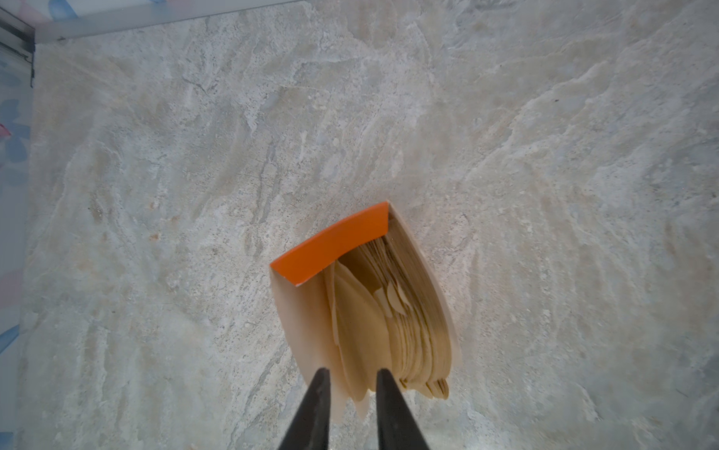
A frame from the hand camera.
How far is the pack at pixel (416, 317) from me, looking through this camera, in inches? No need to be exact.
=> In camera coordinates, the pack at pixel (416, 317) has a depth of 5 in.
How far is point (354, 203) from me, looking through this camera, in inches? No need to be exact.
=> In camera coordinates, point (354, 203) has a depth of 9 in.
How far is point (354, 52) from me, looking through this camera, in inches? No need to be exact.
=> In camera coordinates, point (354, 52) has a depth of 9 in.
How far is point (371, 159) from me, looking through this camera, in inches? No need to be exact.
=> In camera coordinates, point (371, 159) has a depth of 9 in.
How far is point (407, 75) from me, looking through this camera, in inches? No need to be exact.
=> In camera coordinates, point (407, 75) has a depth of 9 in.
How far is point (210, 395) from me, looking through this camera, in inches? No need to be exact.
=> In camera coordinates, point (210, 395) has a depth of 9 in.
